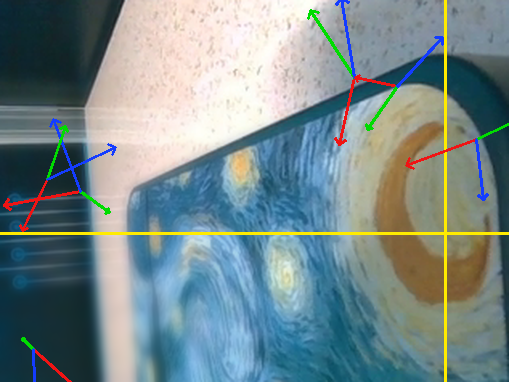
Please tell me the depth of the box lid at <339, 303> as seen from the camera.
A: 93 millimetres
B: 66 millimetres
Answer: A
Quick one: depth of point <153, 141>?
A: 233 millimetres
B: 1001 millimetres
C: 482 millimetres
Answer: C
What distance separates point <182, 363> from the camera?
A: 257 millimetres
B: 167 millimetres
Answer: B
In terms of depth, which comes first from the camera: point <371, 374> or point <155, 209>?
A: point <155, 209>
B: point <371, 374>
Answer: B
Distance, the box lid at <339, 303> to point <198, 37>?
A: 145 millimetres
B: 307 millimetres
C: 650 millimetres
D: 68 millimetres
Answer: B
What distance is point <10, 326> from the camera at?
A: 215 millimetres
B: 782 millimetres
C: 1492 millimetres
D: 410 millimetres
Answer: B
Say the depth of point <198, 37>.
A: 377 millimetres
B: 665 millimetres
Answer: A
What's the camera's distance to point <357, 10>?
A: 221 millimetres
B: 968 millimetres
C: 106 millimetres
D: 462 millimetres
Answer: A
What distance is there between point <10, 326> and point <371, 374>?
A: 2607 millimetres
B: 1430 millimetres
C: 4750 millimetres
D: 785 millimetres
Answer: D
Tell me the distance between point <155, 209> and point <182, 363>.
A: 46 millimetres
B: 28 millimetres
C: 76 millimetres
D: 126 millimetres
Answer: A
